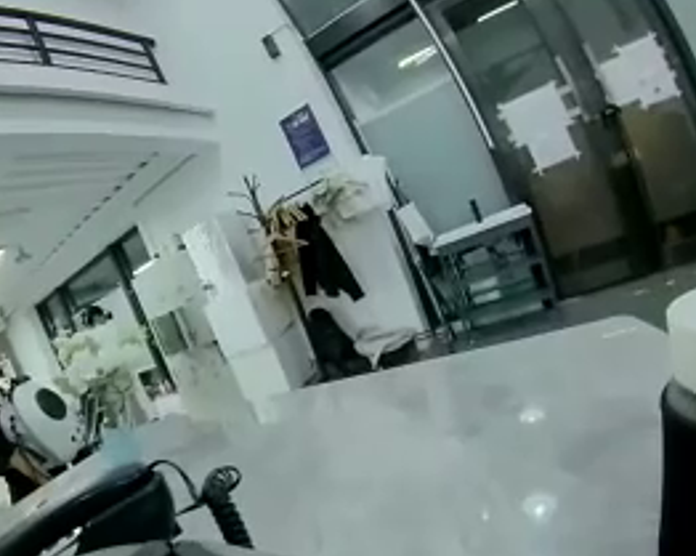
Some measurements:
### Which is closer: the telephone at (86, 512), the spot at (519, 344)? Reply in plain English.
The telephone at (86, 512) is the nearer one.

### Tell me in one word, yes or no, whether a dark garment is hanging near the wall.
Yes

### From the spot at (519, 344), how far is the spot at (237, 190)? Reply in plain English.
Somewhere around 3.00 m.

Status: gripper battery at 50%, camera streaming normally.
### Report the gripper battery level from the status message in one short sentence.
The gripper battery is at 50%.

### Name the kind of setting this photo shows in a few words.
An indoor lobby or office

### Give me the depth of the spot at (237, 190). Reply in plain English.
Looks like 3.31 m.

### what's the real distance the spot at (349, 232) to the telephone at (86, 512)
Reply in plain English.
Looks like 3.04 m.

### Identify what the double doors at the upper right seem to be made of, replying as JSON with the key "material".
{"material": "glass"}

